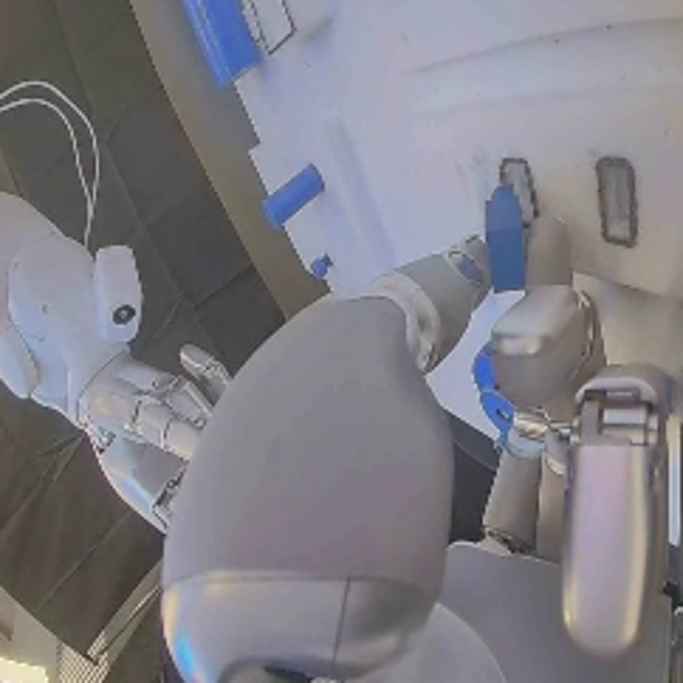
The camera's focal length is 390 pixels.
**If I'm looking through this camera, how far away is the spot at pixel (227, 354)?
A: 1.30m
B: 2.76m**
A

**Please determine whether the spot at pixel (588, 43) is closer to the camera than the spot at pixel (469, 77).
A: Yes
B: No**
A

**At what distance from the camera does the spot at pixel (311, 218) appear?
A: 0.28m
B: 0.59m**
A

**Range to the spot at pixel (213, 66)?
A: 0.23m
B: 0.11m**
A

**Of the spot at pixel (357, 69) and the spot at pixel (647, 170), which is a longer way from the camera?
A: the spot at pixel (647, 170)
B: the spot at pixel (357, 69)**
B

